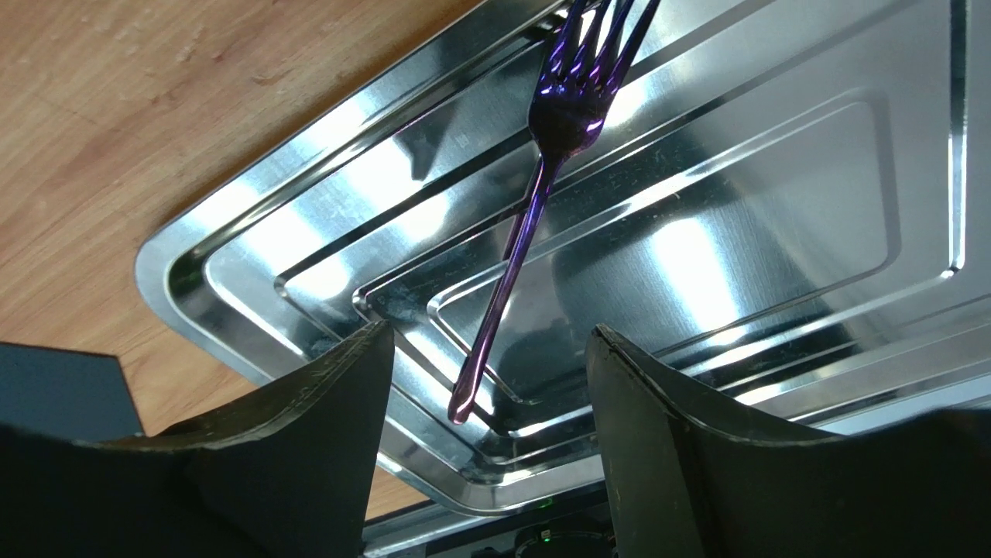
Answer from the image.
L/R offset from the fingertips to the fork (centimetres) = right 2.8
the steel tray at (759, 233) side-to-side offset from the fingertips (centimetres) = right 10.5
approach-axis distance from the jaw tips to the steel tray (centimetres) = 5.3
